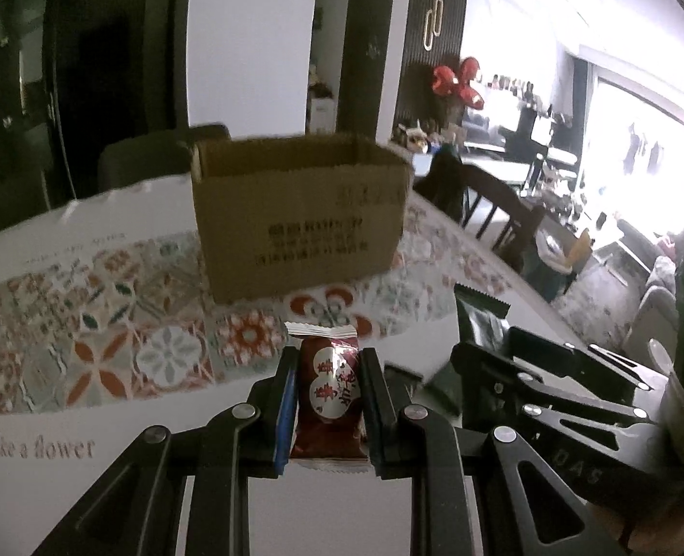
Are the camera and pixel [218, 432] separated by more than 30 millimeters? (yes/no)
Yes.
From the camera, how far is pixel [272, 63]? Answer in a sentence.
Along the camera's viewing axis, pixel [272, 63] is 1109 millimeters out.
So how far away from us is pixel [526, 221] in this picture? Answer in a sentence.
Pixel [526, 221] is at a depth of 554 millimeters.
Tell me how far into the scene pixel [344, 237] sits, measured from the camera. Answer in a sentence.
The depth of pixel [344, 237] is 326 millimeters.
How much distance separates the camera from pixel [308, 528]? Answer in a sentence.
From where the picture was taken, pixel [308, 528] is about 158 millimeters away.
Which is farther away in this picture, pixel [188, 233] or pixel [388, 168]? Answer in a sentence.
Of pixel [188, 233] and pixel [388, 168], the camera is farther from pixel [188, 233].
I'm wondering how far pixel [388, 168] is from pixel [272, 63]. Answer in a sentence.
Pixel [272, 63] and pixel [388, 168] are 1272 millimeters apart.
